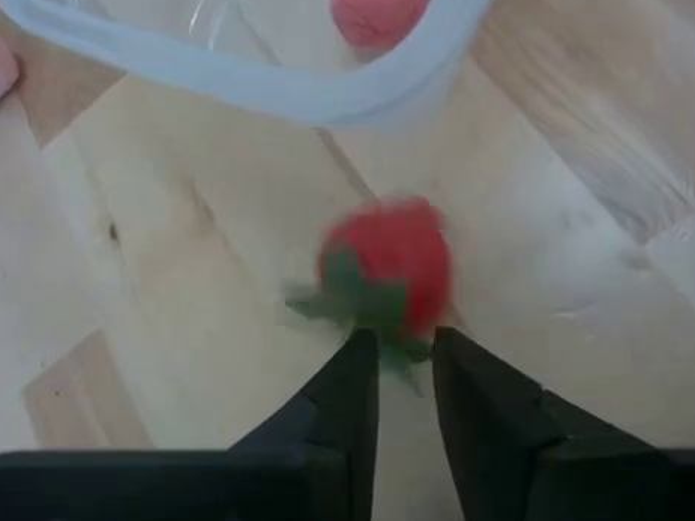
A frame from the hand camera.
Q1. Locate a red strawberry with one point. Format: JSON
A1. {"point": [389, 268]}

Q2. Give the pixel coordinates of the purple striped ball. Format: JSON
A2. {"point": null}

